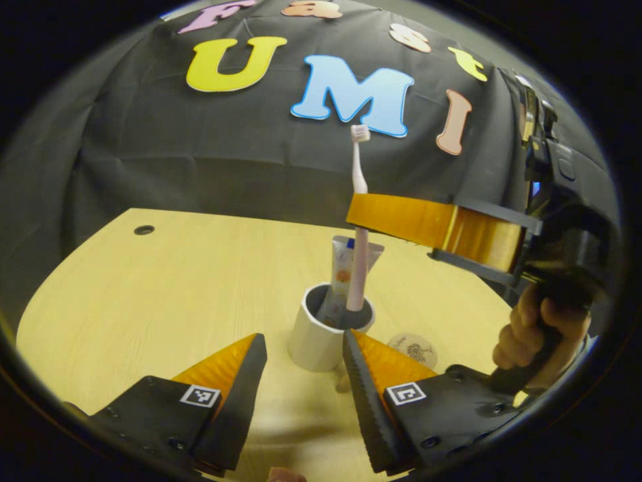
the spot at pixel (474, 335) z distance from camera ... 0.341 m
more remote of the spot at pixel (286, 85) and the spot at pixel (396, 167) ... the spot at pixel (396, 167)
the spot at pixel (412, 246) observed depth ... 0.752 m
distance camera to the spot at pixel (182, 123) ... 0.475 m
the spot at pixel (304, 163) z-depth ... 0.630 m
the spot at pixel (200, 167) distance to camera ... 0.571 m
